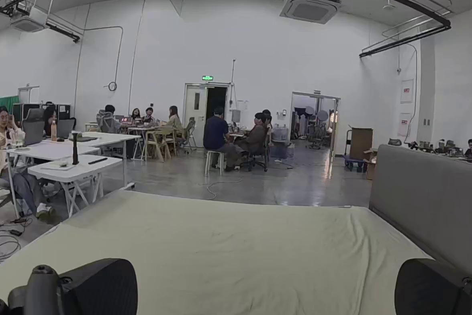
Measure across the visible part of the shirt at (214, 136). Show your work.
Physical size ≈ 62.5 cm
Edges: (211, 150), (219, 117)
Size in the image = √((219 - 211)² + (150 - 117)²) = 34 px
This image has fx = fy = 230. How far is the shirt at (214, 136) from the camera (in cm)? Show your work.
Depth = focal length · physical size / size in the image = 230 · 62.5 / 34 = 422.8 cm
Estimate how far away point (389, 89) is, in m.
7.529
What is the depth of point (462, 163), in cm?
82.3
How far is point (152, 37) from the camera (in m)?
6.547
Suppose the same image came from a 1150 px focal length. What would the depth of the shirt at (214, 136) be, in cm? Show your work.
Depth = focal length · physical size / size in the image = 1150 · 62.5 / 34 = 2114.0 cm
